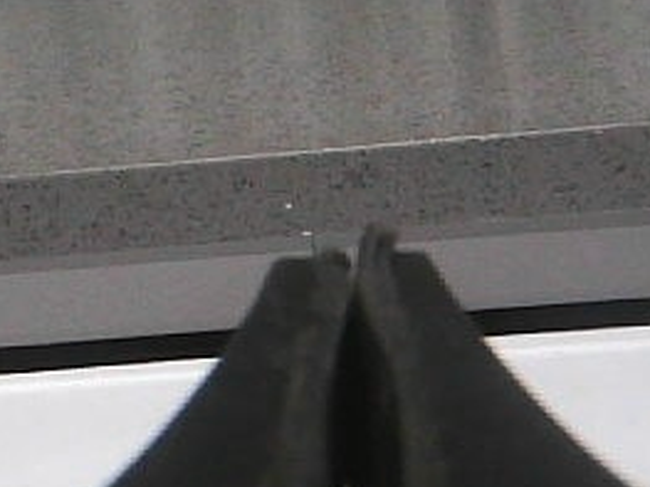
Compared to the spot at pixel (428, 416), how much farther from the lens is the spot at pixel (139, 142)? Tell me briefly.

Roughly 0.473m farther from the camera.

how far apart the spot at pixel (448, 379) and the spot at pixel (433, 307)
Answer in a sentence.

I get 0.015m.

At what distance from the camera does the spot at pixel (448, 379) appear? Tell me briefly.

0.096m.

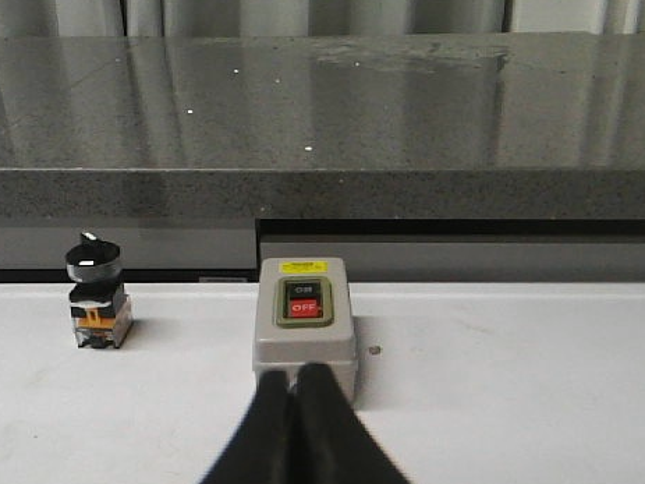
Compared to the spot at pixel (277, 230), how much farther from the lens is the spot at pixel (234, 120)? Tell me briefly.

Roughly 0.090m farther from the camera.

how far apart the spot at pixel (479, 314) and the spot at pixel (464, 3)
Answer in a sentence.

I get 0.745m.

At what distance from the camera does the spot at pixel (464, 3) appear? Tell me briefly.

1.096m.

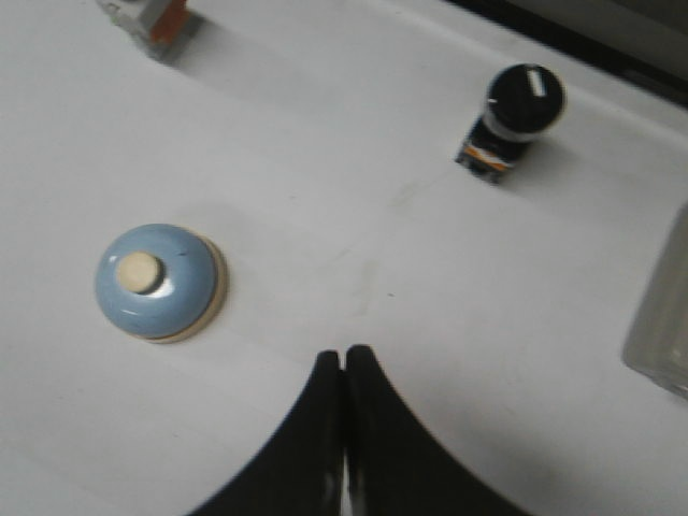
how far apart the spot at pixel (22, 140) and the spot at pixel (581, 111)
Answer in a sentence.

I get 0.326m.

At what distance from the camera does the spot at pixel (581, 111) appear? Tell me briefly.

0.311m.

